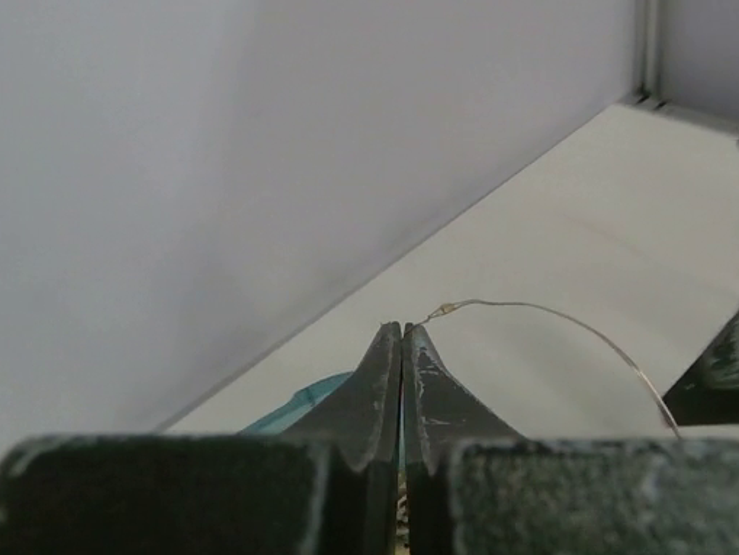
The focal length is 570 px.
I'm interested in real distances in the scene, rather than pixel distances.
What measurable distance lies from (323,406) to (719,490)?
0.230 ft

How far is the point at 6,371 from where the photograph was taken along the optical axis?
49.0 centimetres

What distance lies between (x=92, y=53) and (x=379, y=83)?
10.00 inches

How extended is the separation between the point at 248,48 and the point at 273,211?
0.151 metres

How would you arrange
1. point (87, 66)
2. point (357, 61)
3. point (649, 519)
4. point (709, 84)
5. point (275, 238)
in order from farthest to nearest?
point (709, 84), point (275, 238), point (357, 61), point (87, 66), point (649, 519)

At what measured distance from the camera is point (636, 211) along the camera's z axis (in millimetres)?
599

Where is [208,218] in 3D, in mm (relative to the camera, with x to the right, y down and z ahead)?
(-145, -53, 525)

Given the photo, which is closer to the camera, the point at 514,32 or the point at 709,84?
the point at 514,32

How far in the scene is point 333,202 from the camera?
593 millimetres

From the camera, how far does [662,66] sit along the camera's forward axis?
758 mm

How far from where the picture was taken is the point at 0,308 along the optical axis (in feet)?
1.526

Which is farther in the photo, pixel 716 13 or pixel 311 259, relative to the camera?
pixel 716 13

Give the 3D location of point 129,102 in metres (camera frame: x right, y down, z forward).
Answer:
(-0.183, -0.134, 0.446)

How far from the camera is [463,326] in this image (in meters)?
0.559

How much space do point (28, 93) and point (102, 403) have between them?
0.287m

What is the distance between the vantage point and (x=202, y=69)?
46.2 centimetres

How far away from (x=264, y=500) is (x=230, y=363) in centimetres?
60.4

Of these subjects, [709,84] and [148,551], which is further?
[709,84]

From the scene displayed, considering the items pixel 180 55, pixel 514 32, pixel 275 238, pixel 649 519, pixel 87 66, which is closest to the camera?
pixel 649 519

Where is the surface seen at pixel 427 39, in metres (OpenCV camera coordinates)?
(0.059, -0.239, 0.565)

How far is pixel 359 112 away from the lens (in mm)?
561

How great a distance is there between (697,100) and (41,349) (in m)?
0.825

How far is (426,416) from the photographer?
0.088m
